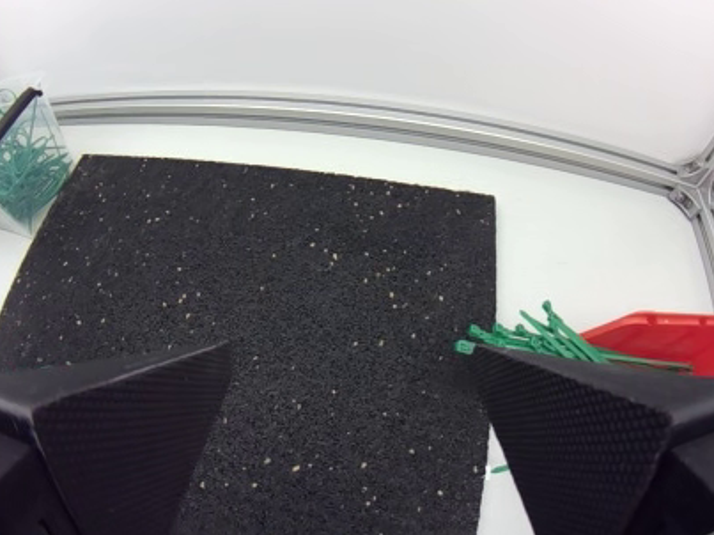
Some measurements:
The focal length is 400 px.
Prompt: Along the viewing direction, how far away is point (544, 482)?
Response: 7.7 centimeters

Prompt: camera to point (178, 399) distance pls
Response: 8.5 centimeters

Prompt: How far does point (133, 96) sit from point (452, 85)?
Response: 49.3 centimeters

